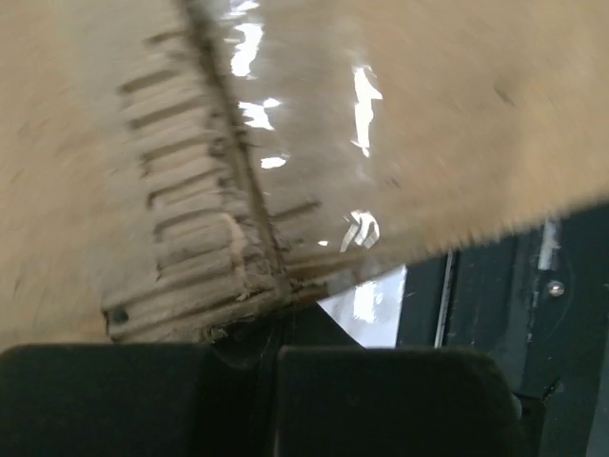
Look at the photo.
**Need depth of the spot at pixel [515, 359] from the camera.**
around 11.1 inches

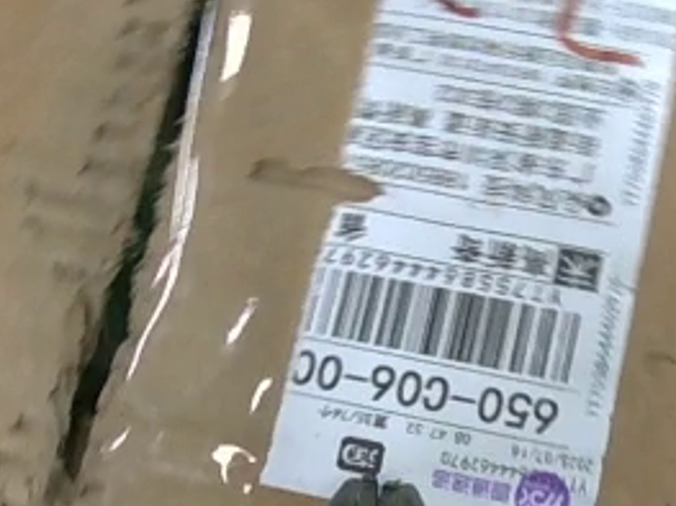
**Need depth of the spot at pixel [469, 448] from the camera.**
around 5.8 inches

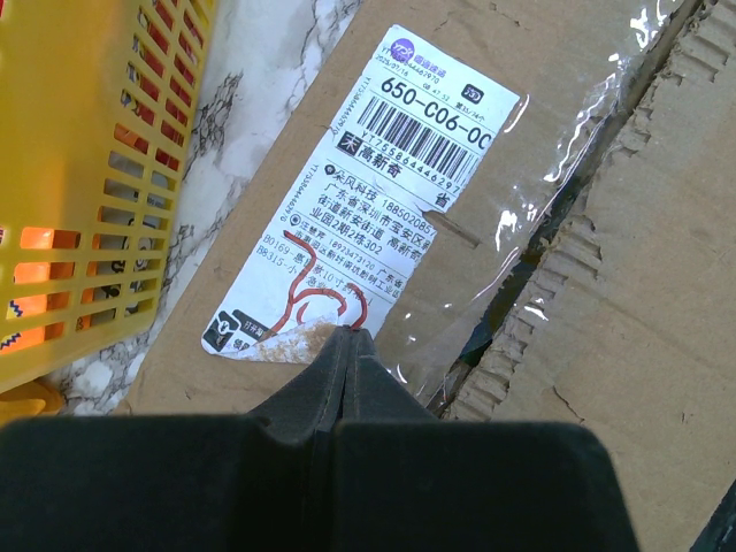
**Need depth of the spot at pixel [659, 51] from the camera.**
around 5.7 inches

